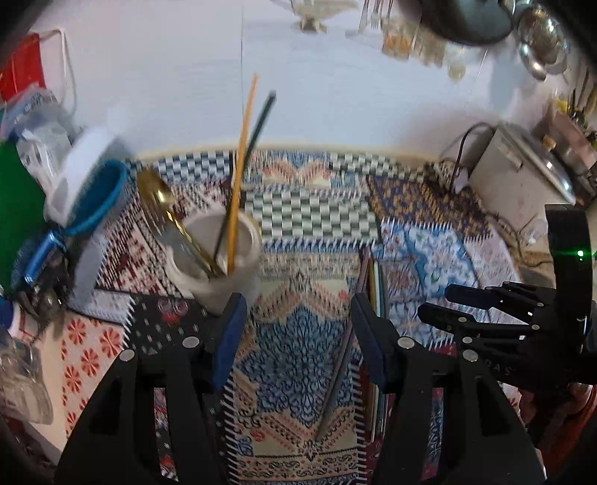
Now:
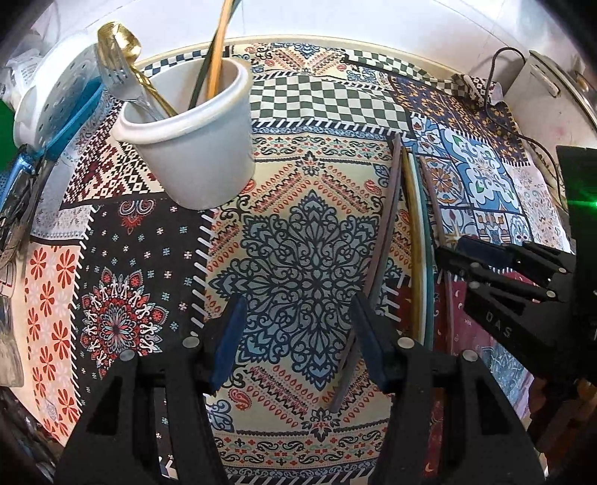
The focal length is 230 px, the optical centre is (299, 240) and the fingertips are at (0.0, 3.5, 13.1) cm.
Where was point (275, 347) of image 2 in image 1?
[279, 403]
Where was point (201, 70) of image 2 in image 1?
[222, 225]
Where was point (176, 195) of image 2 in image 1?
[206, 304]
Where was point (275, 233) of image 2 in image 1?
[277, 333]
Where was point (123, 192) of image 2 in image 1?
[159, 292]
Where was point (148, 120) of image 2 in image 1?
[192, 269]
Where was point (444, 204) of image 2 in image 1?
[399, 301]
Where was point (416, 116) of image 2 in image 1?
[385, 222]
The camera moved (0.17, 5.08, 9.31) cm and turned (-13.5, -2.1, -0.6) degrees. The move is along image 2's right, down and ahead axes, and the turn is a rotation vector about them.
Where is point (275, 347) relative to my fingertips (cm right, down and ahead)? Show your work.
Match in image 1: (279, 403)
Lens distortion: too large to triangulate
Depth: about 13.9 cm
Right of the camera: about -1.6 cm
Down from the camera: about 7.1 cm
From the fingertips = (right, down, depth) - fingertips = (-1.6, 7.1, 13.9) - (0.0, 3.5, 13.1) = (-1.6, 3.6, 0.8) cm
Between the fingers? no
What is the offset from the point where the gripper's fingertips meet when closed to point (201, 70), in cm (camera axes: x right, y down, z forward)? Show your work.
Match in image 1: (222, 225)
Lens distortion: too large to triangulate
Depth: about 11.7 cm
Right of the camera: about -6.9 cm
Down from the camera: about -11.9 cm
From the fingertips = (right, down, depth) - fingertips = (-6.9, -11.9, 11.7) - (0.0, 3.5, 13.1) = (-6.9, -15.4, -1.4) cm
Between the fingers? no
